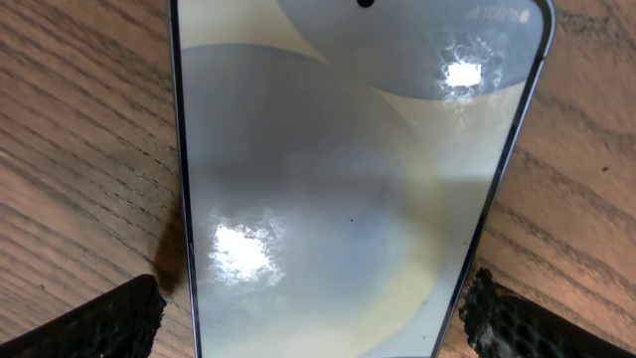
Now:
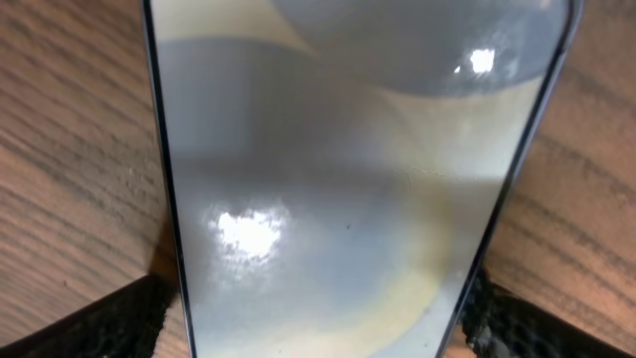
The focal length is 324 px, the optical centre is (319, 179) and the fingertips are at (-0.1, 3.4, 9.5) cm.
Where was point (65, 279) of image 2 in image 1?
[41, 283]
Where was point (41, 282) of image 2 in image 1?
[18, 286]
